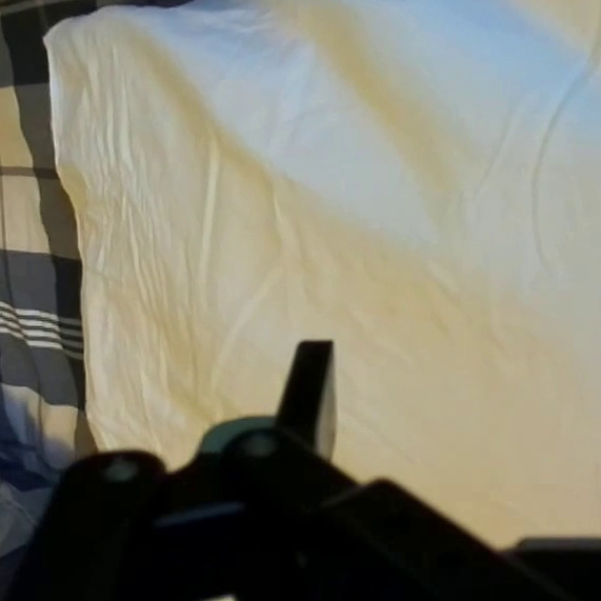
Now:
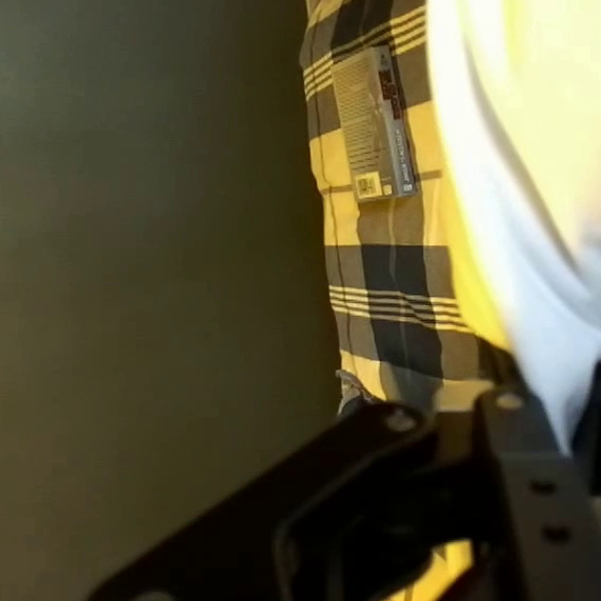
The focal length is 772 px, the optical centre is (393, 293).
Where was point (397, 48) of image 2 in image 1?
out of view
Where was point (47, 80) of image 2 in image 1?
out of view
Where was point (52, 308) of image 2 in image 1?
out of view
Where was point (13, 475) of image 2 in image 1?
out of view
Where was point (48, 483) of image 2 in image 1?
out of view
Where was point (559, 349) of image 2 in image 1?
moved
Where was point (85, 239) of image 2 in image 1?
out of view
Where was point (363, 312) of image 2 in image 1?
out of view
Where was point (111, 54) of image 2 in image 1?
out of view
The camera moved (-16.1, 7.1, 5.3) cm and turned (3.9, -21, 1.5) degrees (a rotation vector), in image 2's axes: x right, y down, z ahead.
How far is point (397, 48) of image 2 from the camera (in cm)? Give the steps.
In image 1: out of view, so can't triangulate
Depth by eye ≈ 87.9 cm
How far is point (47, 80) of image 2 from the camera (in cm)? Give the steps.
In image 1: out of view, so can't triangulate
Depth by eye ≈ 208.6 cm
